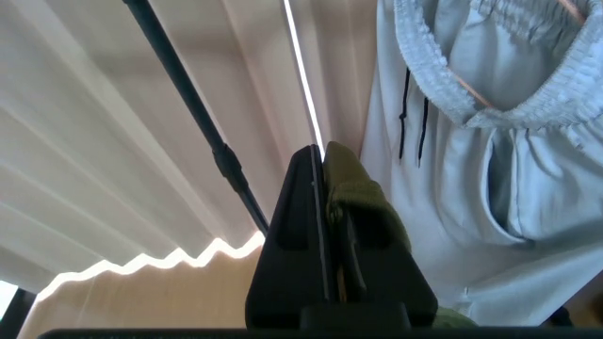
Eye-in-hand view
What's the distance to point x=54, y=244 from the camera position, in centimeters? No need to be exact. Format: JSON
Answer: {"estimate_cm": 103}
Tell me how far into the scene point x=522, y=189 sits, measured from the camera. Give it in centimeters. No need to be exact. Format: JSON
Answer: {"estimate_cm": 28}
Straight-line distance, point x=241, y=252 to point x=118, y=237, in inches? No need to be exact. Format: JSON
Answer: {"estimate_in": 17}
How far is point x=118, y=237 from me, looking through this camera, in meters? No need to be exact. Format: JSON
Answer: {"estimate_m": 1.04}
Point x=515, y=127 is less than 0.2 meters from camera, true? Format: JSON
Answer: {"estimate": false}
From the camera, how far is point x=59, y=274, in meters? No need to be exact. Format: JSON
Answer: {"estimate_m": 1.22}
